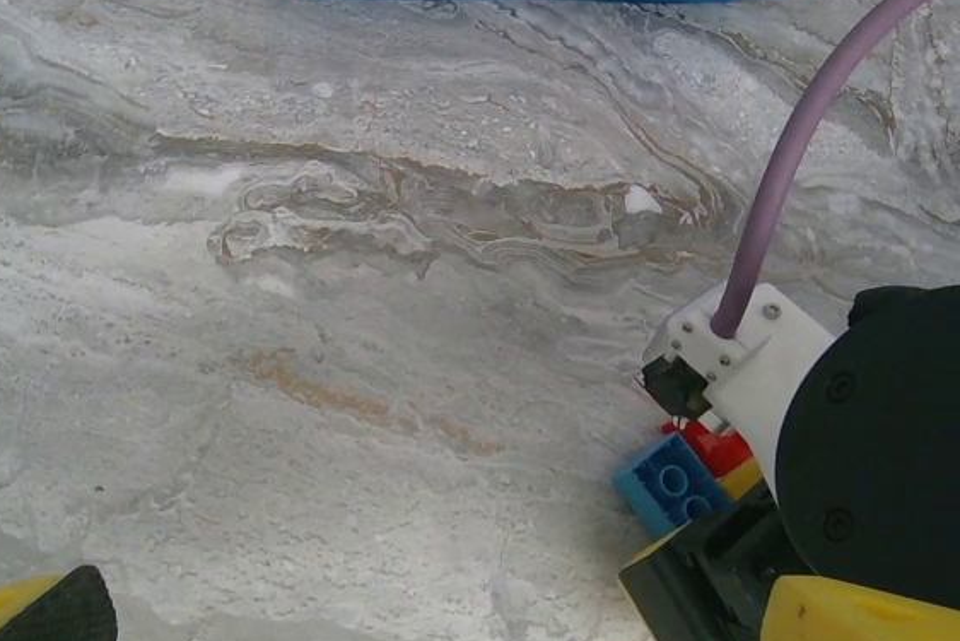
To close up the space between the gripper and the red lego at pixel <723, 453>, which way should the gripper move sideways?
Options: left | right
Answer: right
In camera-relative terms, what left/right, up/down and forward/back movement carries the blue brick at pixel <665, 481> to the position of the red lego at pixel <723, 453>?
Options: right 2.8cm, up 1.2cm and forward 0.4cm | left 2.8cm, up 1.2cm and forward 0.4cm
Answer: right 2.8cm, up 1.2cm and forward 0.4cm
